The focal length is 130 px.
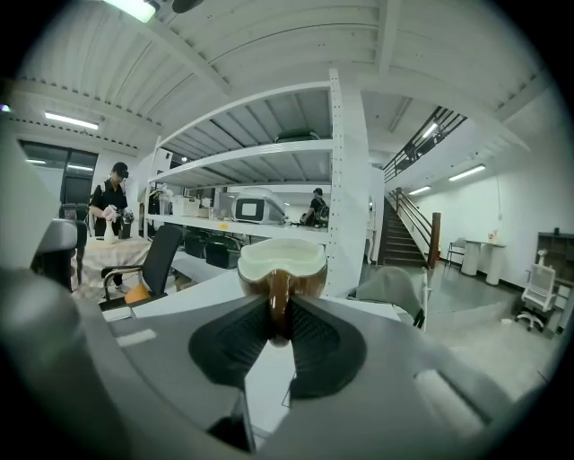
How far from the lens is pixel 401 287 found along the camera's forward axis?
753mm

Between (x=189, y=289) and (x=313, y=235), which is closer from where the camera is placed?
(x=189, y=289)

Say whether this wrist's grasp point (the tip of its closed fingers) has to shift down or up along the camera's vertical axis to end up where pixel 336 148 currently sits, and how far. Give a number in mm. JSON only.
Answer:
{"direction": "up", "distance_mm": 396}

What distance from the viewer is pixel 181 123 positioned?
1.800 m

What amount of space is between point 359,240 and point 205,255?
123.7 centimetres

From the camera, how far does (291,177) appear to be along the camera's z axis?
1.126m

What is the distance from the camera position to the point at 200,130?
0.983m

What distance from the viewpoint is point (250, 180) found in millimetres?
1284

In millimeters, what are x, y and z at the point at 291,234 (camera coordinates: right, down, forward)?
(34, 37, 601)

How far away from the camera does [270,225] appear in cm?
83.3

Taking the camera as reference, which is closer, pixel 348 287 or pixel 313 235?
pixel 313 235

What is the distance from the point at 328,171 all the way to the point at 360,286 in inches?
33.78

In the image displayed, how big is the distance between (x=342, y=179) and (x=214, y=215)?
3.123ft

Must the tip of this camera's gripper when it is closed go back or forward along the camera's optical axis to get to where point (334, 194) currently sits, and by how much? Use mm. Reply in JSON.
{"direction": "forward", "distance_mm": 429}

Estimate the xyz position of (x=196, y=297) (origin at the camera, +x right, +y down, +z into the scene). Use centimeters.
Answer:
(-17.0, 14.0, 22.3)

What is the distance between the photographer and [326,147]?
1.788 feet

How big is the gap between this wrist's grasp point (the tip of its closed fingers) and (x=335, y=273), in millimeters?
515

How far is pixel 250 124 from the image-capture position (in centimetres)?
96.2

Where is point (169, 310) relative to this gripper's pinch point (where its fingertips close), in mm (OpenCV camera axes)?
(-184, 88, 60)

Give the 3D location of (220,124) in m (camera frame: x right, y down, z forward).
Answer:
(-0.539, -0.873, 0.933)

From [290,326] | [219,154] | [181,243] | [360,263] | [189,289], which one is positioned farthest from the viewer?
[181,243]

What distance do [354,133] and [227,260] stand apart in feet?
4.697

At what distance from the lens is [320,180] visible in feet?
3.599

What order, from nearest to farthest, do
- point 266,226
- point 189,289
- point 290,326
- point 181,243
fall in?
point 290,326 < point 189,289 < point 266,226 < point 181,243

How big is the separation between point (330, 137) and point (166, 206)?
5.245m

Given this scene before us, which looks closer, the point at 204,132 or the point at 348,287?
the point at 348,287

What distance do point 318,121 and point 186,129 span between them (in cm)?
117.5
